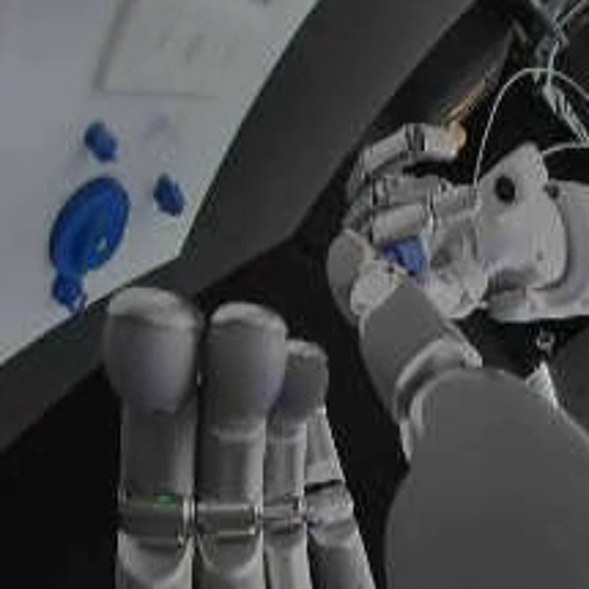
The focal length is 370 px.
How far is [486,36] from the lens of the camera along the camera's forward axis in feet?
3.761

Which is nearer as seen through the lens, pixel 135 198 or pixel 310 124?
pixel 135 198

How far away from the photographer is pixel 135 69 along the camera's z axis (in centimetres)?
19.0

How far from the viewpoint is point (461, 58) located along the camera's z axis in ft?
3.948

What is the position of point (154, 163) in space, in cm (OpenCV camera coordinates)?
(-10.5, -8.1, 27.4)

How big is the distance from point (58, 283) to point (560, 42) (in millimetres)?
1240

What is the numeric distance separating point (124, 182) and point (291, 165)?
1.053 ft

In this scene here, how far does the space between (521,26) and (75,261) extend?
1565 millimetres

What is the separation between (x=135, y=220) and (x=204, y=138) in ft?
0.247

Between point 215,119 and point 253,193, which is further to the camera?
point 253,193

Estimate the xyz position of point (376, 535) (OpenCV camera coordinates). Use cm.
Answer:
(20.3, 49.7, 84.9)

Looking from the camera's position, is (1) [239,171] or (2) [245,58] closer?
(2) [245,58]

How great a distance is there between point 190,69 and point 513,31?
56.44 inches

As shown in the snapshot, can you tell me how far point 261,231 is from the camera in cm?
64.5

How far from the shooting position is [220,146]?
341mm

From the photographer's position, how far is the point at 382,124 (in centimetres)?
133.1

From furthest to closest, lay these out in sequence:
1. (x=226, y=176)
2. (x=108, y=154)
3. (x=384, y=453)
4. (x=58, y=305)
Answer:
(x=384, y=453), (x=226, y=176), (x=58, y=305), (x=108, y=154)

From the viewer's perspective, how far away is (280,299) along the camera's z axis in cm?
123.8

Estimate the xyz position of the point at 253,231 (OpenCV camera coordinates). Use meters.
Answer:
(-0.067, -0.082, 0.612)

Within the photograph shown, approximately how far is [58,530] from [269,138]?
542mm

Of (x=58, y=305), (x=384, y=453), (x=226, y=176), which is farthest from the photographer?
(x=384, y=453)

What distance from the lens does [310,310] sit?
1.310 metres

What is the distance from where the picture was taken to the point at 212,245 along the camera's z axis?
1.633 feet
